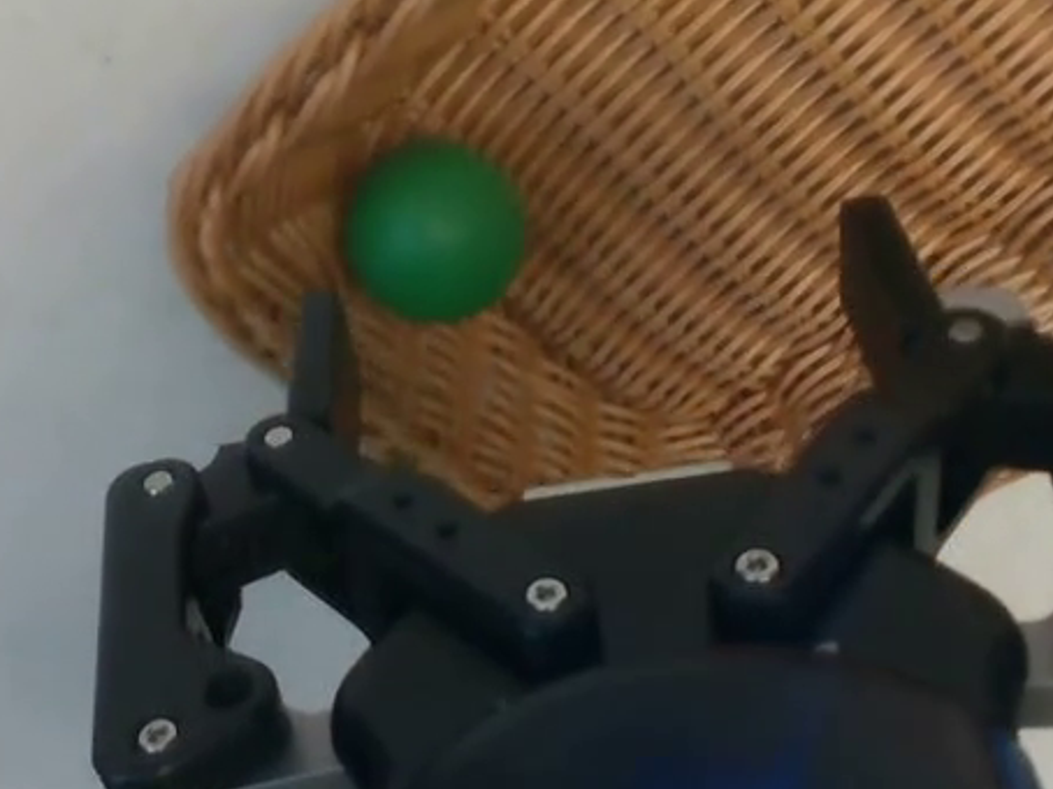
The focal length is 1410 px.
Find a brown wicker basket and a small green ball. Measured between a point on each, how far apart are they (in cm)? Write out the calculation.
Brown wicker basket: at (738, 163), depth ≈ 35.1 cm
Small green ball: at (434, 230), depth ≈ 33.4 cm
Offset in the image plane ≈ 7.8 cm
Depth offset = 35.1 − 33.4 = 1.7 cm
Distance = √(offset in the image plane² + depth offset²) = √(7.8² + 1.7²) = 8.0 cm
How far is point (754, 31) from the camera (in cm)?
33.0
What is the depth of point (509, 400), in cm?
38.0
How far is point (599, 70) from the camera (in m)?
0.340
